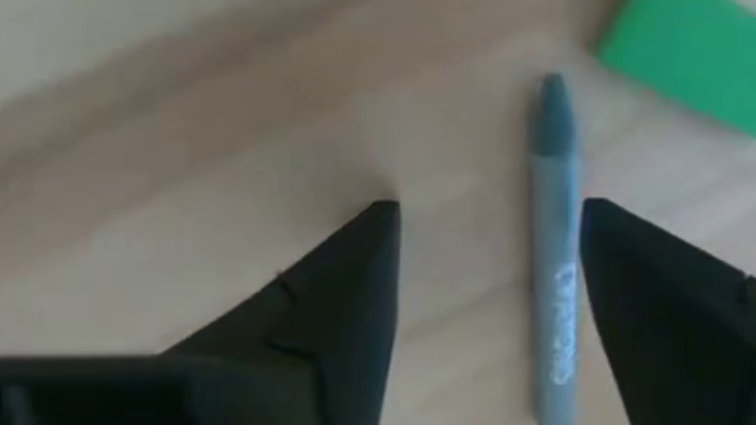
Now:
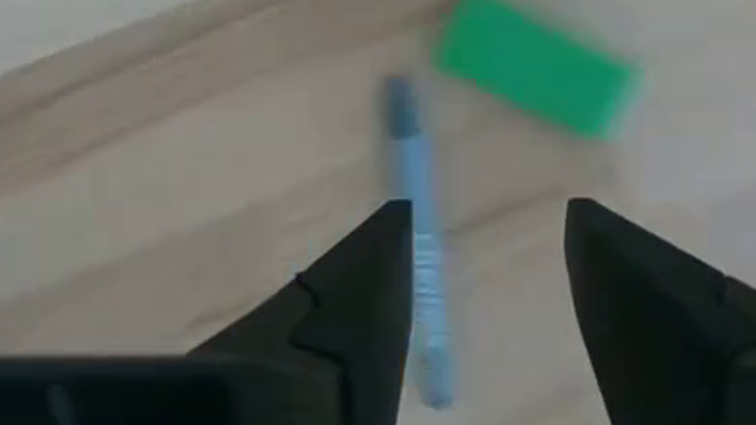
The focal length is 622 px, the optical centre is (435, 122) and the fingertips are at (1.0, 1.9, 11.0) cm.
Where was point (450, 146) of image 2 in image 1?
[600, 154]
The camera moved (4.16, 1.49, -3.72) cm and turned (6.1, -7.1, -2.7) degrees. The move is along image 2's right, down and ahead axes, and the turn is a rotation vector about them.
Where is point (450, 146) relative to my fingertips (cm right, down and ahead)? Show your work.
Match in image 1: (600, 154)
Lens distortion: small
Without the rotation = (600, 154) rotated by (-6.1, 7.1, 2.7) degrees = (685, 234)
Parallax in x = 685 - 450 = 235 px
Pixels from centre = 685 - 435 = 250 px
Depth = (focal length * move right - pixels from centre * move ahead) / parallax = (622 * 4.16 - 250 * (-3.72)) / 235 = (2587.52 - (-930)) / 235 = 3517.52 / 235 = 15.0 cm
Right of the camera = (x - centre x) * depth / focal length = (450 - 435) * 15.0 / 622 = 0.4 cm
Down from the camera = (y - centre y) * depth / focal length = (146 - 122) * 15.0 / 622 = 0.6 cm
Offset = (right, down, depth) - fingertips = (0.4, 0.6, 15.0) - (1.0, 1.9, 11.0) = (-0.6, -1.3, 4.0) cm
Between the fingers? no
